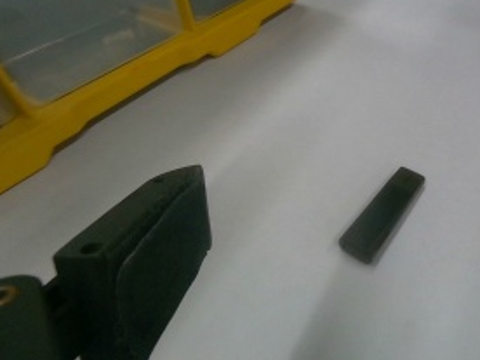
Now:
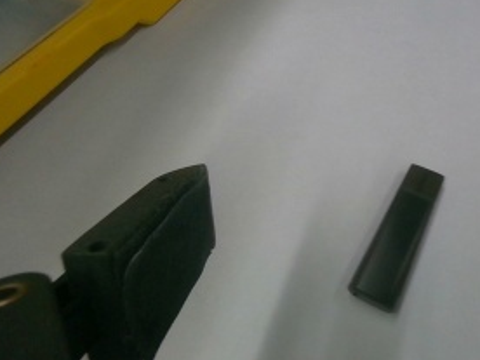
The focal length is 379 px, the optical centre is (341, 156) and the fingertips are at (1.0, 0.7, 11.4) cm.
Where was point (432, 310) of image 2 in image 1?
[403, 268]
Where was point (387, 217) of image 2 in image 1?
[376, 198]
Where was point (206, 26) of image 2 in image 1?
[257, 62]
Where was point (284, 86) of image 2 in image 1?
[310, 107]
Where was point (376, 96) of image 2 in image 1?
[380, 120]
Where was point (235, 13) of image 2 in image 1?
[281, 55]
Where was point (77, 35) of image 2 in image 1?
[165, 55]
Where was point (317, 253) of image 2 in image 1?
[319, 219]
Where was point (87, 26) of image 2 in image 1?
[174, 49]
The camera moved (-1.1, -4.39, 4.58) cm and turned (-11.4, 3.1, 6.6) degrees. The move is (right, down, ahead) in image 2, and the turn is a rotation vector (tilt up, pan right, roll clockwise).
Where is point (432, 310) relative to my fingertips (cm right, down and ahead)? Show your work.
Same point in image 1: (403, 268)
Lens distortion: small
With the camera's turn undone = (403, 268) rotated by (11.4, -3.1, -6.6) degrees = (388, 183)
Shift in y = 183 - 310 = -127 px
Pixels from centre = 183 - 156 = 27 px
Depth = (focal length × move down - pixels from centre × move ahead) / shift = (379 × (-4.39) - 27 × 4.58) / (-127) = (-1663.81 - 123.66) / (-127) = -1787.47 / (-127) = 14.1 cm
Right of the camera = (x - centre x) × depth / focal length = (432 - 341) × 14.1 / 379 = 3.4 cm
Down from the camera = (y - centre y) × depth / focal length = (310 - 156) × 14.1 / 379 = 5.7 cm
Offset = (right, down, depth) - fingertips = (3.4, 5.7, 14.1) - (1.0, 0.7, 11.4) = (2.4, 5.0, 2.7) cm
Is that point where the fingertips would close? no
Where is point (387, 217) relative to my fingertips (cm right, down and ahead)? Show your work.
Same point in image 1: (376, 198)
Lens distortion: small
With the camera's turn undone = (376, 198) rotated by (11.4, -3.1, -6.6) degrees = (356, 119)
Shift in y = 119 - 217 = -98 px
Pixels from centre = 119 - 156 = -37 px
Depth = (focal length × move down - pixels from centre × move ahead) / shift = (379 × (-4.39) - (-37) × 4.58) / (-98) = (-1663.81 - (-169.46)) / (-98) = -1494.35 / (-98) = 15.2 cm
Right of the camera = (x - centre x) × depth / focal length = (387 - 341) × 15.2 / 379 = 1.8 cm
Down from the camera = (y - centre y) × depth / focal length = (217 - 156) × 15.2 / 379 = 2.4 cm
Offset = (right, down, depth) - fingertips = (1.8, 2.4, 15.2) - (1.0, 0.7, 11.4) = (0.8, 1.7, 3.8) cm
Is that point where the fingertips would close? no
